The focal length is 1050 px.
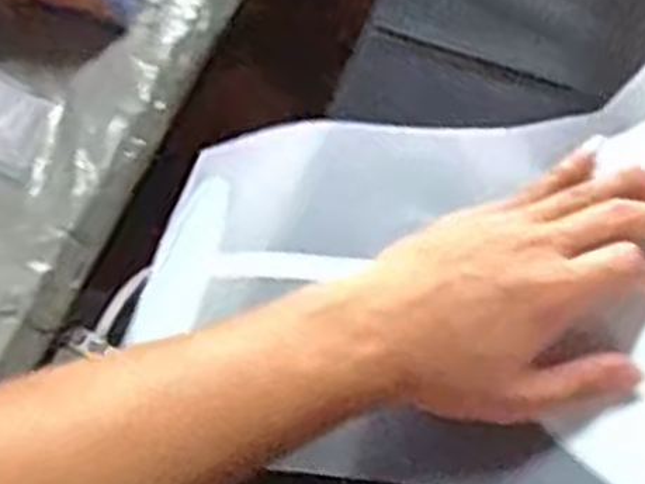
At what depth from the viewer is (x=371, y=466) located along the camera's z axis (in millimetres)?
469

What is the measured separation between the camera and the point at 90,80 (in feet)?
2.54

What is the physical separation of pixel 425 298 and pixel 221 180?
0.17m

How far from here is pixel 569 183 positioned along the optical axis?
486 mm

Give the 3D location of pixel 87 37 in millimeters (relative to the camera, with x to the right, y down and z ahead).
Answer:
(-148, -134, 787)

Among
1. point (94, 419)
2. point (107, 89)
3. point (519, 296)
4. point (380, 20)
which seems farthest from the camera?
point (107, 89)

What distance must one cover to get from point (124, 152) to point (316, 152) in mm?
236

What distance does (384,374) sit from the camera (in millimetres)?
428

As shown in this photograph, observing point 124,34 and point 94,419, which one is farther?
point 124,34

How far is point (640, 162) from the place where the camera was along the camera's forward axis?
49.9cm

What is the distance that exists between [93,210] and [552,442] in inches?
15.13

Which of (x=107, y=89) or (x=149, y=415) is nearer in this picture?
(x=149, y=415)

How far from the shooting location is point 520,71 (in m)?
0.56

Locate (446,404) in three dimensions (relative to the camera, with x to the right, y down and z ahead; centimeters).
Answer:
(5.1, 6.8, 44.0)

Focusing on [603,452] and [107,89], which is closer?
[603,452]

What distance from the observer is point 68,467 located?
362mm

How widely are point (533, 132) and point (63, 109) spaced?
1.170ft

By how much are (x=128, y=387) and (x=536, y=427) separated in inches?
7.29

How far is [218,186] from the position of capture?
1.891ft

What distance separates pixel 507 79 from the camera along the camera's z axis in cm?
55.3

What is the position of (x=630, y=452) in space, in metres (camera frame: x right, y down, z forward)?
(0.136, 0.094, 0.450)

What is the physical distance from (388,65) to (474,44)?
0.05 meters

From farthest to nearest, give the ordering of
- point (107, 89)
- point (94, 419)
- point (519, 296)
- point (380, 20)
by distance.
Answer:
1. point (107, 89)
2. point (380, 20)
3. point (519, 296)
4. point (94, 419)
